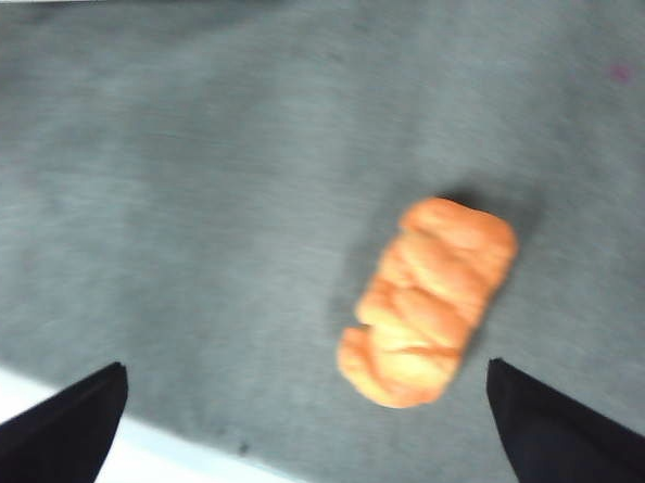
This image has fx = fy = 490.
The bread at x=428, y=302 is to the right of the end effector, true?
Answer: Yes
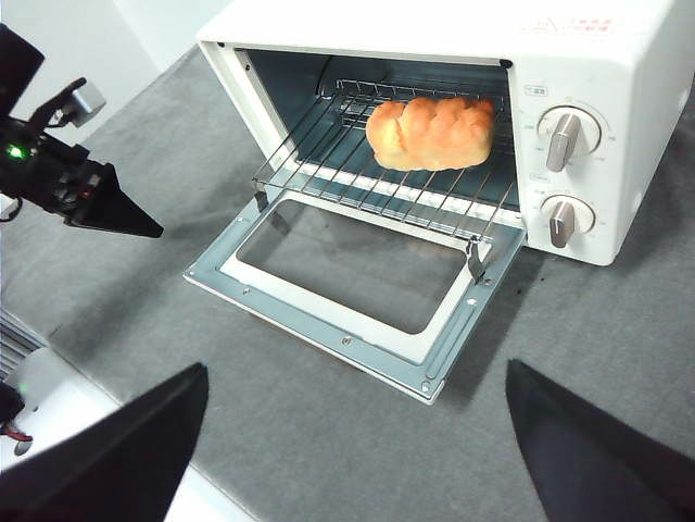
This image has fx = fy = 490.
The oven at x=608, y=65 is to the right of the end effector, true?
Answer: Yes
